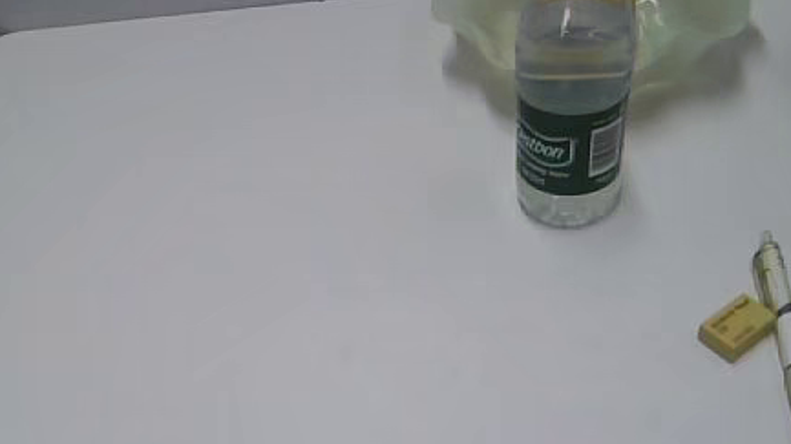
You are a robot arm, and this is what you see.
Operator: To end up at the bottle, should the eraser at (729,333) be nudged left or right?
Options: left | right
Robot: left
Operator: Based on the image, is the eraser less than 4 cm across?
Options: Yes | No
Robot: Yes
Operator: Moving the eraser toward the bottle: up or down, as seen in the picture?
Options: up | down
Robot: up
